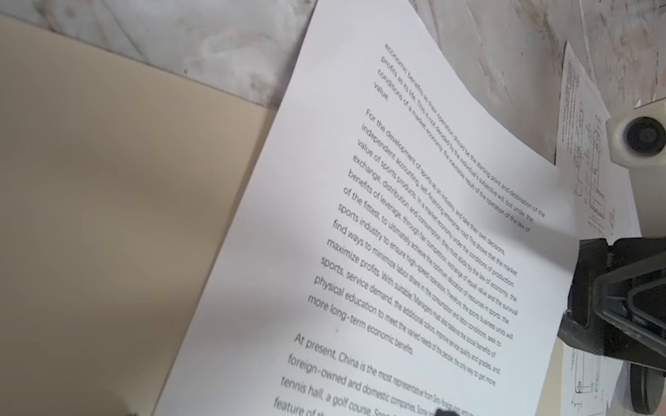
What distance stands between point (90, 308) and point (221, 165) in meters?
0.050

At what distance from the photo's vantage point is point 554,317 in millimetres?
252

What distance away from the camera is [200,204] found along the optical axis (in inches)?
4.03

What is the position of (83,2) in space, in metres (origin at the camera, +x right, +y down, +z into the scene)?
(-0.060, -0.046, 0.085)

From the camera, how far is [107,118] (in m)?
0.086

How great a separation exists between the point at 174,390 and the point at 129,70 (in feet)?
0.264

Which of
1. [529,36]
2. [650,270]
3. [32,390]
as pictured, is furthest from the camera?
[529,36]

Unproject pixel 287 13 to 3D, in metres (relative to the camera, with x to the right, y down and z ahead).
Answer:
(-0.017, -0.062, 0.129)

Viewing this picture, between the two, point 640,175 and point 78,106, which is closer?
point 78,106

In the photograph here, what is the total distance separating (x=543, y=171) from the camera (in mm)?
281

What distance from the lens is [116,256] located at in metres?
0.086

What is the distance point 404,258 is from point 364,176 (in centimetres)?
4.0

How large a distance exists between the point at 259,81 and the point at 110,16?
45 mm

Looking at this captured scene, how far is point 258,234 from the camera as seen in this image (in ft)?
0.380

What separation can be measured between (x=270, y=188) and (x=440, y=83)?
11.6 cm

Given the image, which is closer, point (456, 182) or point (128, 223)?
point (128, 223)

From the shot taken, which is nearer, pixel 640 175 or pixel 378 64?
pixel 378 64

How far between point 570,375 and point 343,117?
320 millimetres

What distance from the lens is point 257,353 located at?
114 mm

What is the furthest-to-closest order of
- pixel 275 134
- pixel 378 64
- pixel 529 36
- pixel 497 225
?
1. pixel 529 36
2. pixel 497 225
3. pixel 378 64
4. pixel 275 134

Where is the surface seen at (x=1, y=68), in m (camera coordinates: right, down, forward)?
(-0.071, -0.028, 0.072)

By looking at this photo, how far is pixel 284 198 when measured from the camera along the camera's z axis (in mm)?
124

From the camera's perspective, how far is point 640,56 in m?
0.556
